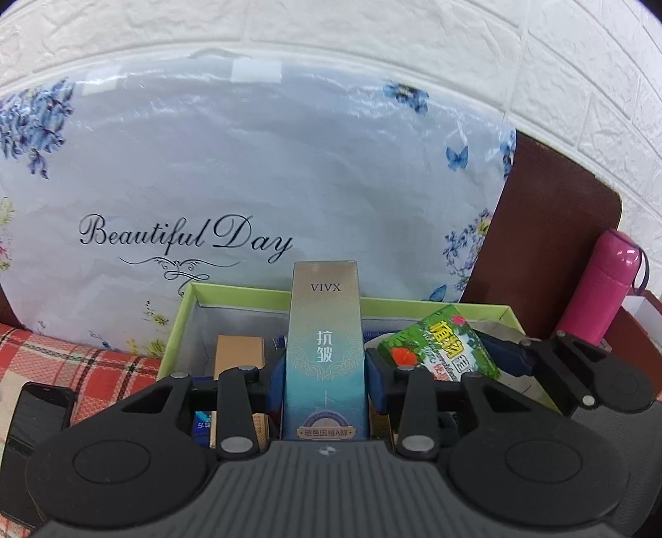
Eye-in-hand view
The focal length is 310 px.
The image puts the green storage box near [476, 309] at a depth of 25 cm.
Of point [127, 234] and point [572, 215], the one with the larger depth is point [572, 215].
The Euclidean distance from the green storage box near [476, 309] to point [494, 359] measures 8 cm.
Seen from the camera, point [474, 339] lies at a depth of 18 cm.
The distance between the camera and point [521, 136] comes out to 18 cm.
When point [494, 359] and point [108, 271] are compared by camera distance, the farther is point [108, 271].
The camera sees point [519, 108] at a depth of 18 cm.
